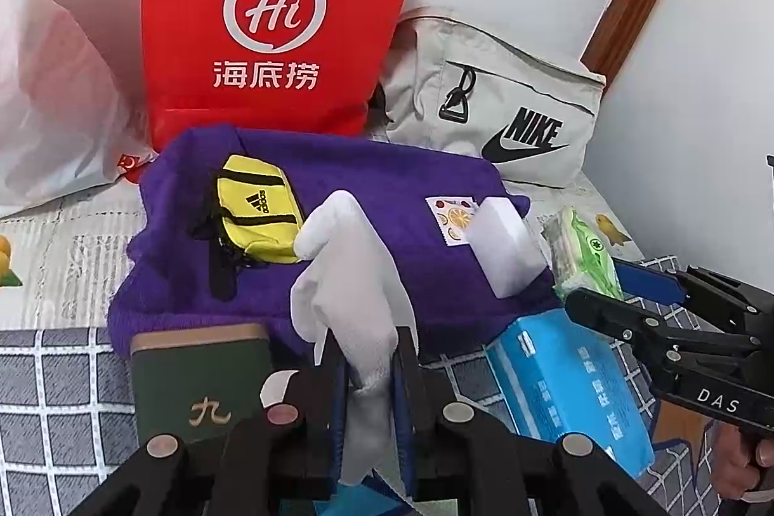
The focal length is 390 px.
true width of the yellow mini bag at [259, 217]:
7.0 centimetres
